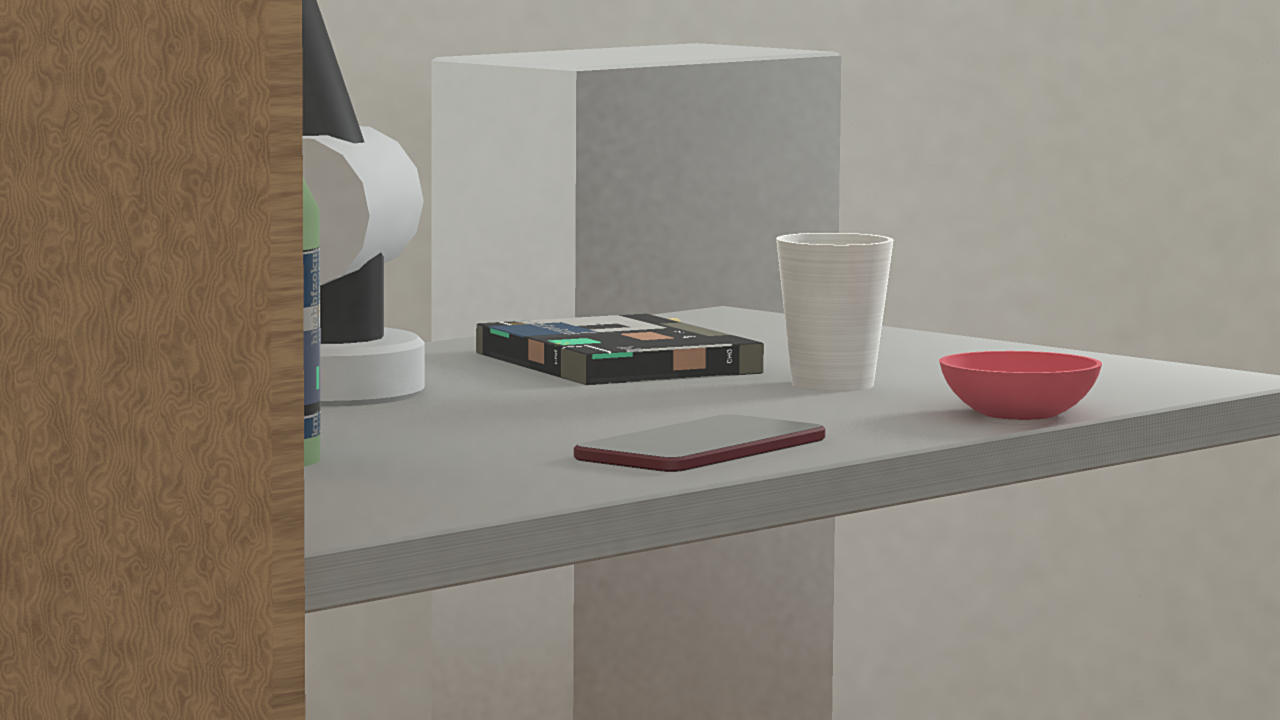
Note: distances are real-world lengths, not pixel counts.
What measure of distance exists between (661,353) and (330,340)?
0.736ft

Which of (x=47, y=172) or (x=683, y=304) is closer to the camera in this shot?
(x=47, y=172)

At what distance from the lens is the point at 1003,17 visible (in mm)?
5008

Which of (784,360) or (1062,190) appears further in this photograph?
(1062,190)

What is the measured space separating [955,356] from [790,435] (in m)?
0.193

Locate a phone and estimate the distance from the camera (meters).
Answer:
(699,443), 2.213 meters

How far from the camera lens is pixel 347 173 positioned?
93.54 inches

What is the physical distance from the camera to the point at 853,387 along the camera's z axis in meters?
2.475

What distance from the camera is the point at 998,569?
5104mm

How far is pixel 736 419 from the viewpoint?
2.301 metres

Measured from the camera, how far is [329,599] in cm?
193.7

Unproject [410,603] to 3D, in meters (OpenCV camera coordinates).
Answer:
(-0.302, 0.321, 5.242)

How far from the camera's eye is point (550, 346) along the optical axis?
253.1 centimetres

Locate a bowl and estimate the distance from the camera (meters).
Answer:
(1020, 382), 2.333 meters

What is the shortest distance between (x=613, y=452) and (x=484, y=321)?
81.42 inches

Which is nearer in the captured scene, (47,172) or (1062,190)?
(47,172)

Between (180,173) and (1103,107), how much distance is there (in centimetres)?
319.7

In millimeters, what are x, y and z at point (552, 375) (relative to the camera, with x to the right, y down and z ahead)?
(-56, 10, 2533)

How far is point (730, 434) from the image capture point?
2246 millimetres
